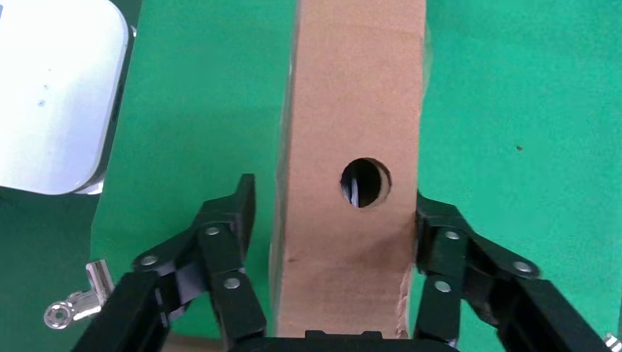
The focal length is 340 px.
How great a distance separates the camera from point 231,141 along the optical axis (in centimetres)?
37.8

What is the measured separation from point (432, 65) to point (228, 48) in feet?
0.77

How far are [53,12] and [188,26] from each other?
15.7 centimetres

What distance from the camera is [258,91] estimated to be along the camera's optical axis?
383 millimetres

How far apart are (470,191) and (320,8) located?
32.1 centimetres

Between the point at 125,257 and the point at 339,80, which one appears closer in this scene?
the point at 339,80

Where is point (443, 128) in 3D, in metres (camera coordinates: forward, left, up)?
(0.390, -0.150, 0.054)

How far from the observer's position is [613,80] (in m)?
0.40

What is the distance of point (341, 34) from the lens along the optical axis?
5.19 inches

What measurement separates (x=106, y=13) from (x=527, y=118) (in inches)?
19.56

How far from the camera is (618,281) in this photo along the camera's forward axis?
387 mm

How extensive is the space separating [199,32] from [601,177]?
1.606 ft

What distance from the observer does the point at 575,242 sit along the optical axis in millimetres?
388

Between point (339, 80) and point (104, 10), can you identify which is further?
point (104, 10)

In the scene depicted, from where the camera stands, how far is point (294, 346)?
2.86 inches

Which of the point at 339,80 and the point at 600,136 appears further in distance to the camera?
the point at 600,136

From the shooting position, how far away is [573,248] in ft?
1.27

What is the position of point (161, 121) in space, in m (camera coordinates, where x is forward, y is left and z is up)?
(0.376, 0.166, 0.060)

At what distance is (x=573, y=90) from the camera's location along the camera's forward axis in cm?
39.9

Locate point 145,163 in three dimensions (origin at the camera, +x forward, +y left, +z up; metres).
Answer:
(0.373, 0.182, 0.013)

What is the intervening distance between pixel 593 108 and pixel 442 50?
0.622 feet
